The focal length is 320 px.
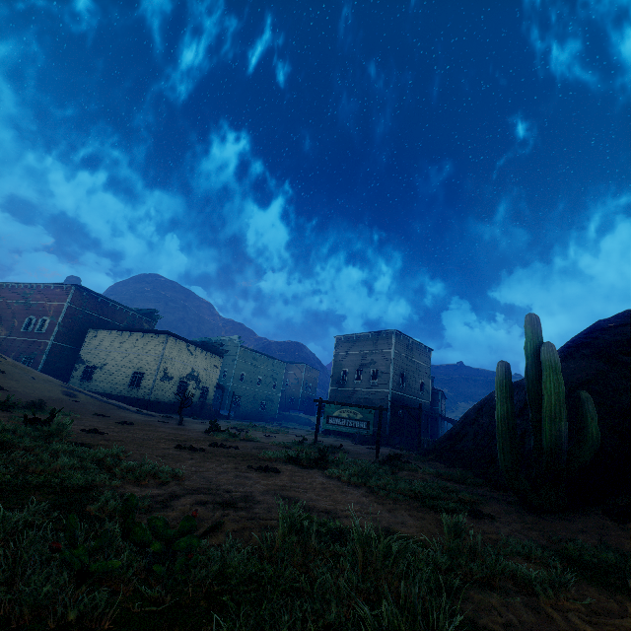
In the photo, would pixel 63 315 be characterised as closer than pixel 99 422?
No

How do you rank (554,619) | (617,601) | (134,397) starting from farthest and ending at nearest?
1. (134,397)
2. (617,601)
3. (554,619)

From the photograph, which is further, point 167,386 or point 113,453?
point 167,386

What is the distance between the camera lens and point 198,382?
34.9 metres

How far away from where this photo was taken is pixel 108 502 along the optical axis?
10.5 ft

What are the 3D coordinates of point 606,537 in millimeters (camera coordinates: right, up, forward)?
(4455, -3400, 4824)

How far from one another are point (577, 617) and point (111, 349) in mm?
36547

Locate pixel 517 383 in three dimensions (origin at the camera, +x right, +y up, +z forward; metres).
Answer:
(7.69, -2.58, 12.03)

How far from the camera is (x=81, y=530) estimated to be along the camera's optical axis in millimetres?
2652

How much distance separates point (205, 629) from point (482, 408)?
1427 centimetres

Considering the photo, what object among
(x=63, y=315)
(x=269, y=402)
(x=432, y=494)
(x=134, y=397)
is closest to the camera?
(x=432, y=494)

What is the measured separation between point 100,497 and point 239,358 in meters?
49.6

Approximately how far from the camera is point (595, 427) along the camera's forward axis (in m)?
6.23

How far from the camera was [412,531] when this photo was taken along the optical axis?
13.1 feet

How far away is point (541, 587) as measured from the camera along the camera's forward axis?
2699 mm

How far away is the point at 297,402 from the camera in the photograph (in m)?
70.3

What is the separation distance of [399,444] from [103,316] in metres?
34.6

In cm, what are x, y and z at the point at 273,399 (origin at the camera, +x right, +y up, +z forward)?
(-762, -1533, 5738)

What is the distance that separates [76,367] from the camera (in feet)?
104

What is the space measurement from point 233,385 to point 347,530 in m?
49.5

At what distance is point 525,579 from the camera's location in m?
2.76

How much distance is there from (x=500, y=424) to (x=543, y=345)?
189cm

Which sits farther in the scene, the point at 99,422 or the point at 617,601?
the point at 99,422
